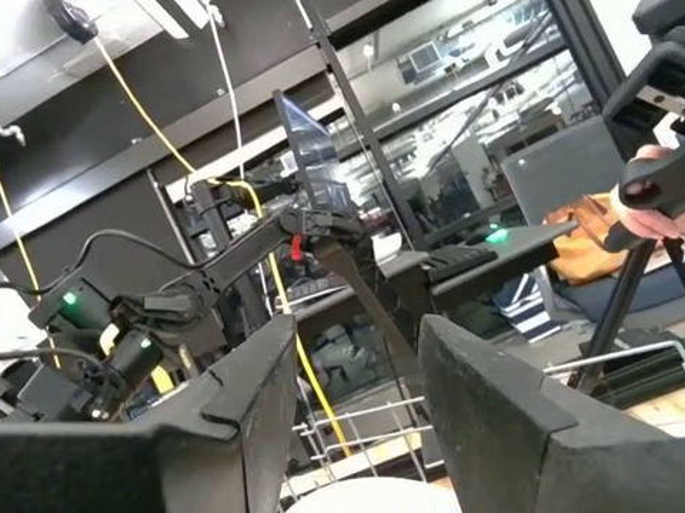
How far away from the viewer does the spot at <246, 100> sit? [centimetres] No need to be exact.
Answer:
308 cm.
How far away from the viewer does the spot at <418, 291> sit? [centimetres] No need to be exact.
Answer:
106 cm.
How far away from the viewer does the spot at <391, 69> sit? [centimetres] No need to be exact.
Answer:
338 cm.
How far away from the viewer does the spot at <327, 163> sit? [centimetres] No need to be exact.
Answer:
129 cm.
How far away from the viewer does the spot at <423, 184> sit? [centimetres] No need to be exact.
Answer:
343 cm.
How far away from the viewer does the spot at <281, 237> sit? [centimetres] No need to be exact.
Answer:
60 cm.
